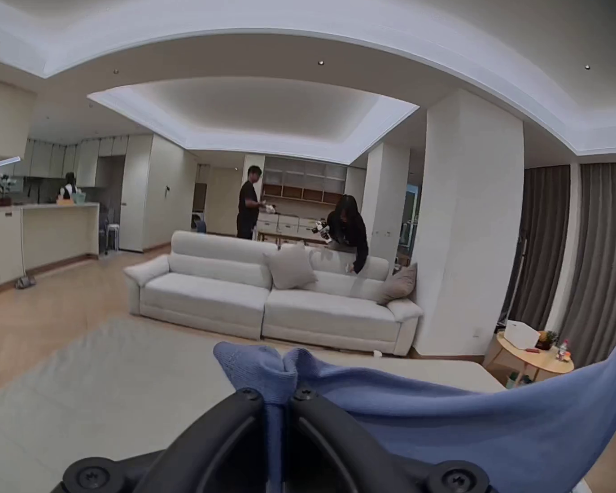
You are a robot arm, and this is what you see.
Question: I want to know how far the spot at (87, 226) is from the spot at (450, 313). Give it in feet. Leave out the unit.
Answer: 17

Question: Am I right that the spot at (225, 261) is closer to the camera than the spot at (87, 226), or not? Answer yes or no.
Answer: yes

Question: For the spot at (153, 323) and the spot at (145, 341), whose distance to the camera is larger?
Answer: spot at (153, 323)

